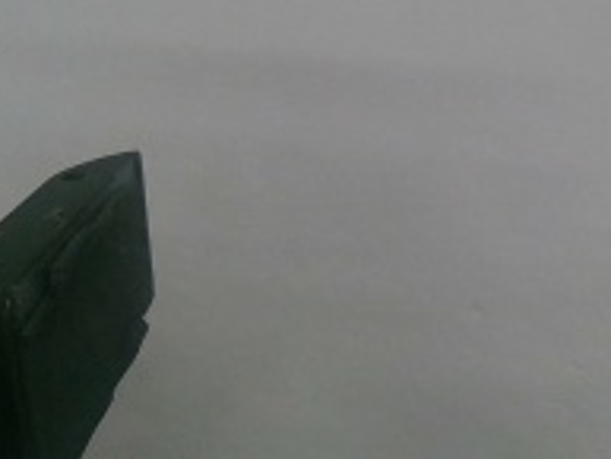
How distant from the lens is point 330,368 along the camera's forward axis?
0.128 meters

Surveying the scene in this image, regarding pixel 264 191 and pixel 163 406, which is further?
pixel 264 191

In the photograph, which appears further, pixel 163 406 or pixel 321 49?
pixel 321 49

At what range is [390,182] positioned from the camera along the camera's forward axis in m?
0.149

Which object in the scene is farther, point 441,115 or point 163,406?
point 441,115

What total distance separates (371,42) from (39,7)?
0.080 meters

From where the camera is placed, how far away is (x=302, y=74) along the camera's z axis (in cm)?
16.1

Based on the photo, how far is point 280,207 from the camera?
14.3cm

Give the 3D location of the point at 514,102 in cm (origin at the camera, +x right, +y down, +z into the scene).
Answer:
(5.1, -3.1, 16.4)

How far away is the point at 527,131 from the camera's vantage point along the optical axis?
160 mm

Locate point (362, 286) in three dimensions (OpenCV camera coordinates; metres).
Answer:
(0.011, 0.011, 0.136)

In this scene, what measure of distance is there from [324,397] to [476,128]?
0.239ft

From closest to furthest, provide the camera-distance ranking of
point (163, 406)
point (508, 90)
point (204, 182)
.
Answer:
1. point (163, 406)
2. point (204, 182)
3. point (508, 90)

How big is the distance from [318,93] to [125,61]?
45mm

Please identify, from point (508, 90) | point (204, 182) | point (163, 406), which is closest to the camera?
point (163, 406)

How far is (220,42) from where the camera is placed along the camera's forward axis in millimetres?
163

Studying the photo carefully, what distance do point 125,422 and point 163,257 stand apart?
3.1 cm

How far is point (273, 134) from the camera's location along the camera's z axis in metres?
0.152

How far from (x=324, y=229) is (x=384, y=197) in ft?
0.051

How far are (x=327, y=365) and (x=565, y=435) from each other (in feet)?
0.149

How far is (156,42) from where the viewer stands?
0.161 meters

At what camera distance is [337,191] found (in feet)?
0.480

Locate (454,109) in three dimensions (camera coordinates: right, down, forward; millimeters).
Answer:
(36, -29, 161)
